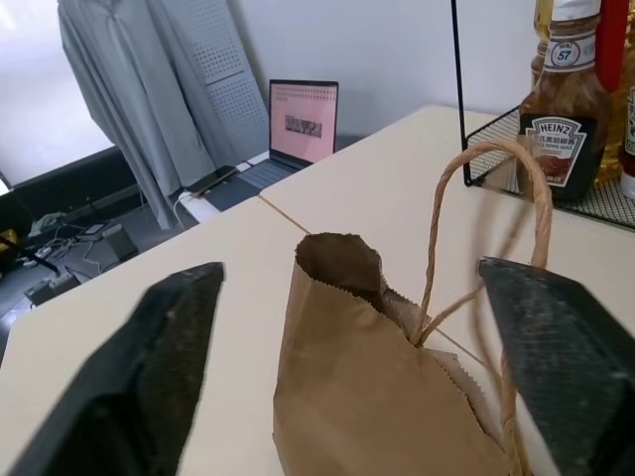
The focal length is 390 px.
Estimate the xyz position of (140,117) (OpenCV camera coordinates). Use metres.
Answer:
(-0.529, -0.368, 1.204)

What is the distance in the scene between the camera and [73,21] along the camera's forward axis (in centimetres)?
110.2

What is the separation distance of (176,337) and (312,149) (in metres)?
0.962

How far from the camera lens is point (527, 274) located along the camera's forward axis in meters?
0.084

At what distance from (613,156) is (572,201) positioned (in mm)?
57

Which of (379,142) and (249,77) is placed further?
(249,77)

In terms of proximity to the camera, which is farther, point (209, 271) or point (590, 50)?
point (590, 50)

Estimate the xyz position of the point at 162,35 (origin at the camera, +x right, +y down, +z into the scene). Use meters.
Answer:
(-0.471, -0.635, 1.225)

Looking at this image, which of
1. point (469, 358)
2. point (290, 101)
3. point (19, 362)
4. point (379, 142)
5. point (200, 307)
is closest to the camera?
point (200, 307)

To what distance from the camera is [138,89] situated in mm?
1182

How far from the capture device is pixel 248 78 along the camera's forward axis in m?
1.420

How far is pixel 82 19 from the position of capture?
3.621 feet

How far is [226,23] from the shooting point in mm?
1333

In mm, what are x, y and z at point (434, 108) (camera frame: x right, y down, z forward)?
(238, -249, 760)

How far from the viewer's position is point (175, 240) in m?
0.608

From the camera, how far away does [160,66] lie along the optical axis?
47.69 inches

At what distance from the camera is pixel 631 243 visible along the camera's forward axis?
1.154ft

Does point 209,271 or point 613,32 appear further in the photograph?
point 613,32

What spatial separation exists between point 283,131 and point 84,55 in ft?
2.083

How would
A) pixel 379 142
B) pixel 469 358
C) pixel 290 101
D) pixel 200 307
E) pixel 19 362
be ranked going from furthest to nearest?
pixel 290 101, pixel 379 142, pixel 19 362, pixel 469 358, pixel 200 307

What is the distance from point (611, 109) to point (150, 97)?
1186 millimetres

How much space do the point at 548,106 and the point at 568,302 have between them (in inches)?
15.07

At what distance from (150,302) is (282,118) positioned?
3.537 ft
